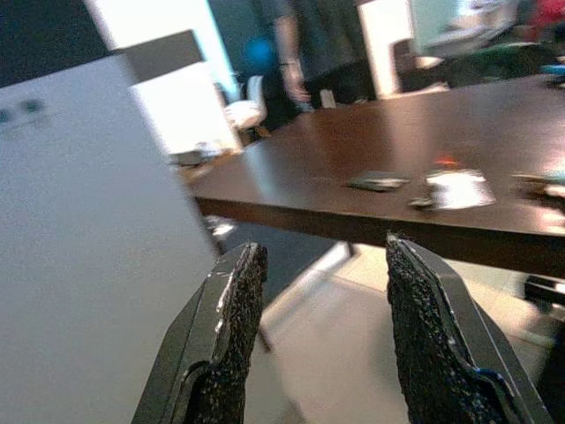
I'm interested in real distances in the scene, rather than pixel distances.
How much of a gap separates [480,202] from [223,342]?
1.573ft

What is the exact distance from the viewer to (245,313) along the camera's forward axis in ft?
0.299

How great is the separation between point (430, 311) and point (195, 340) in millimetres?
51

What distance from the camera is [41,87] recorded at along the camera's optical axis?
54.1 cm

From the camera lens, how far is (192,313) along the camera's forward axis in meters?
0.079

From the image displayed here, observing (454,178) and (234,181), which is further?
(234,181)

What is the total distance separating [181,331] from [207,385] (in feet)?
0.042

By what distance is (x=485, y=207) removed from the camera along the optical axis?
45.7cm

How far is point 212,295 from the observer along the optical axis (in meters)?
0.083

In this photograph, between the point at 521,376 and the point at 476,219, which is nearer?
the point at 521,376

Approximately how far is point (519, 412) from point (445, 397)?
0.012 m

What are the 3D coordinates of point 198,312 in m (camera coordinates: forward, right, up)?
(0.079, -0.018, -0.023)

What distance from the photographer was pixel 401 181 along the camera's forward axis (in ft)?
1.985

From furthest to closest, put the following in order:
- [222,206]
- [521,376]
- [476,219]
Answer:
1. [222,206]
2. [476,219]
3. [521,376]

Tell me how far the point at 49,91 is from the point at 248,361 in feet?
2.003

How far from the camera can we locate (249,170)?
0.953 m

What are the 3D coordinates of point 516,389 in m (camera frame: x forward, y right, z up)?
(0.064, 0.042, -0.032)

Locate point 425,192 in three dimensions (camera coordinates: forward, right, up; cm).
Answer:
(54.3, 21.6, 2.5)

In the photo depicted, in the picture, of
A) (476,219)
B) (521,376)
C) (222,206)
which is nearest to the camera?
(521,376)

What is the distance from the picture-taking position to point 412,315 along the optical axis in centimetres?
8.4

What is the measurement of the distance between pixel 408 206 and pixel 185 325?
0.495 meters

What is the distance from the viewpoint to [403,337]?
0.090 metres

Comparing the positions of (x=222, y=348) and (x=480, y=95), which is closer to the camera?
(x=222, y=348)
